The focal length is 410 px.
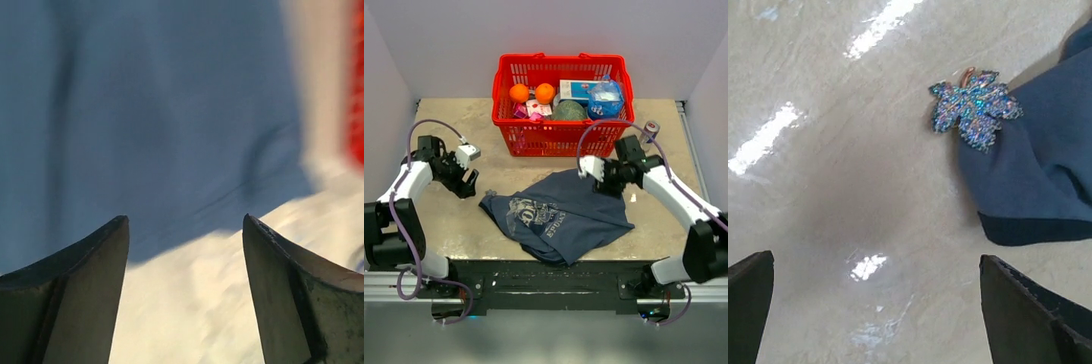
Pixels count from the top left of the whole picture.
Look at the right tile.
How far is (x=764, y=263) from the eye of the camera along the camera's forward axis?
0.449 ft

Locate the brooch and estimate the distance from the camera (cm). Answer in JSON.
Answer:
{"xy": [975, 114], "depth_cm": 19.1}

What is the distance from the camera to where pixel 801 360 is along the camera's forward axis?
217mm

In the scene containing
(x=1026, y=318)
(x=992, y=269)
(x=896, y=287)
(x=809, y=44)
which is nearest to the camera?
(x=1026, y=318)

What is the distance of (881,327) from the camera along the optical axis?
8.63 inches

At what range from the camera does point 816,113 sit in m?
0.194

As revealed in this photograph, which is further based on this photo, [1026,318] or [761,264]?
[761,264]

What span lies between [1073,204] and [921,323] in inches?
4.02

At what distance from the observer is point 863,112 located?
197 mm

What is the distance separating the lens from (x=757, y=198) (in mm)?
199

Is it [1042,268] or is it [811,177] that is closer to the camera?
[811,177]

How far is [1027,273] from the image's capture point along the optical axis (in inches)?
8.80

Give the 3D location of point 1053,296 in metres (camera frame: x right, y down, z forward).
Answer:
(0.036, 0.029, 0.103)

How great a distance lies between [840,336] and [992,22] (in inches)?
7.01

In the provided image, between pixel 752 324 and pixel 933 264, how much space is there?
4.38 inches

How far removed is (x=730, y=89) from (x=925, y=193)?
0.105 metres

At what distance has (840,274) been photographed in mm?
211

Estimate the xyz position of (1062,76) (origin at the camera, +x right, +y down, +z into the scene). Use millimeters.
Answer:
(68, -47, 184)
